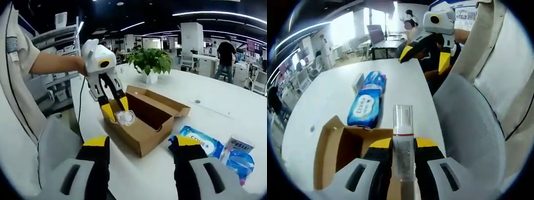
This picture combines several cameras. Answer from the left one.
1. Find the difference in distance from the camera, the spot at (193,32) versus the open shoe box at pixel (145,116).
3358 mm
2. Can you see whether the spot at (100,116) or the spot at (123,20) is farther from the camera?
The spot at (123,20)
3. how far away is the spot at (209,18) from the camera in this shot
2604 mm
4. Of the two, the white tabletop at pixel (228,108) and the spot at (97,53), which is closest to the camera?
The spot at (97,53)
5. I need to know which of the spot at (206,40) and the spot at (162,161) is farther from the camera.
The spot at (206,40)
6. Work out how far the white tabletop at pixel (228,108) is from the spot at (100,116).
724 mm
